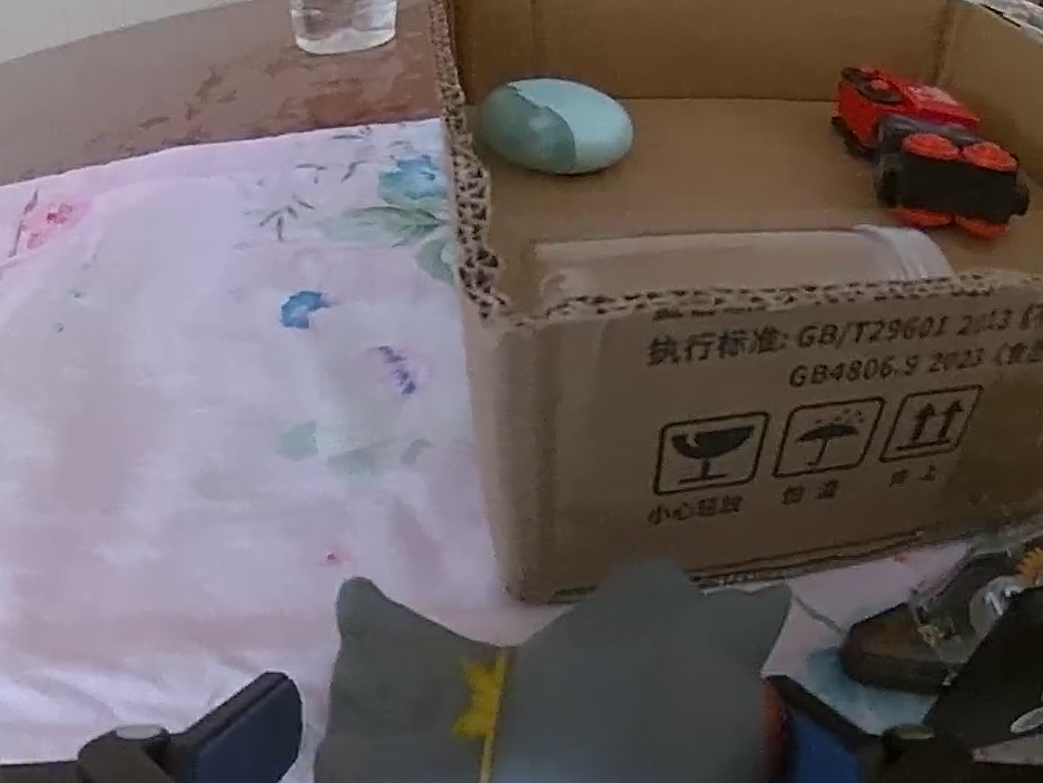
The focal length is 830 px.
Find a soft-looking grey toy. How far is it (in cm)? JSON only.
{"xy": [621, 740], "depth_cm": 11.6}
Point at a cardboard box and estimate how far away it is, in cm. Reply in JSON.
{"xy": [732, 422], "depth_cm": 14.0}
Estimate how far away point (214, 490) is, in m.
0.20
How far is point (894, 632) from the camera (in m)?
0.16
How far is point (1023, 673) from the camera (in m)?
0.13
